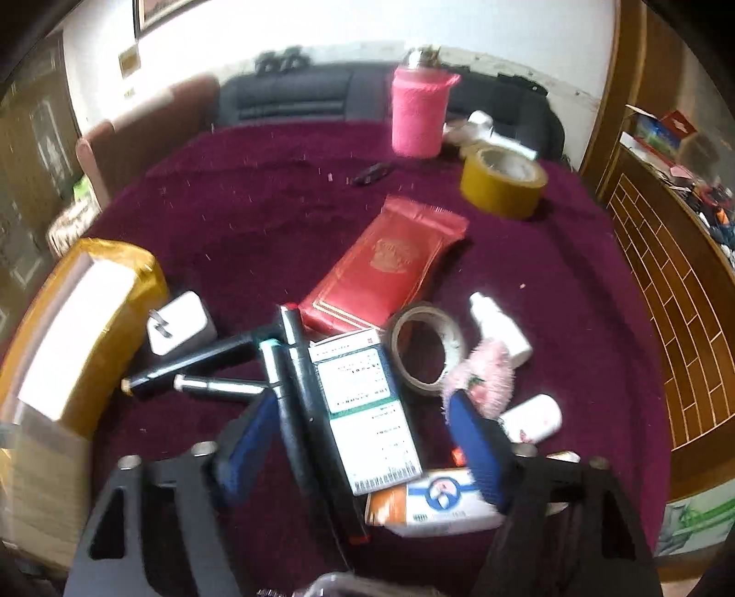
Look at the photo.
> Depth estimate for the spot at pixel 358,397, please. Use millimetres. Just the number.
130
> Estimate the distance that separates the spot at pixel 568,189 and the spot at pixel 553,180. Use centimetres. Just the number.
3.2
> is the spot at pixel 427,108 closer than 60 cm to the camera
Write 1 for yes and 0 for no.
1
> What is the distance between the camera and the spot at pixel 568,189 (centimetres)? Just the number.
34.8
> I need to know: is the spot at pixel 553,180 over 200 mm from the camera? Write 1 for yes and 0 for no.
1
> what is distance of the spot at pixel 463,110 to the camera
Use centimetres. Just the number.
100.5
